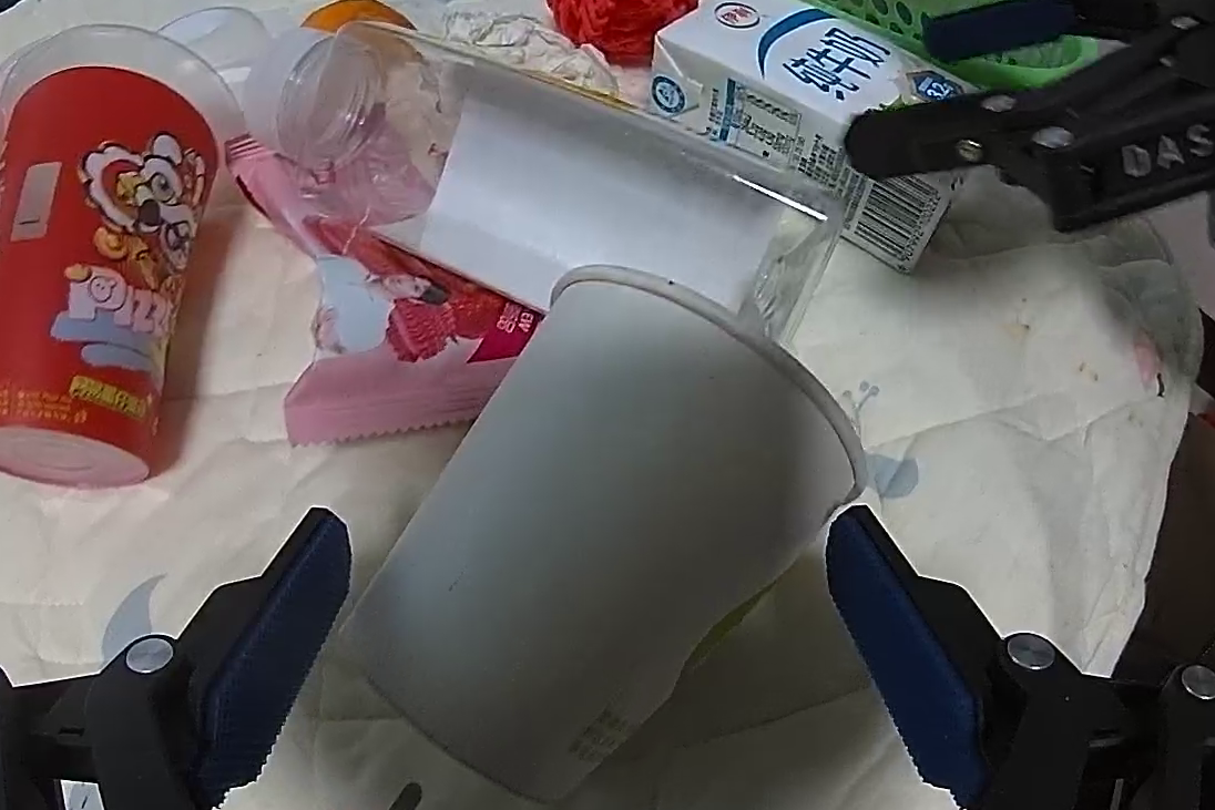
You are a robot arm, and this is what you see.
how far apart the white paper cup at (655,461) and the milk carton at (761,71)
5.7 inches
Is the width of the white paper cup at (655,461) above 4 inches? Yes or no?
no
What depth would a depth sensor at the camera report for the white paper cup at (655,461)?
3.7 inches
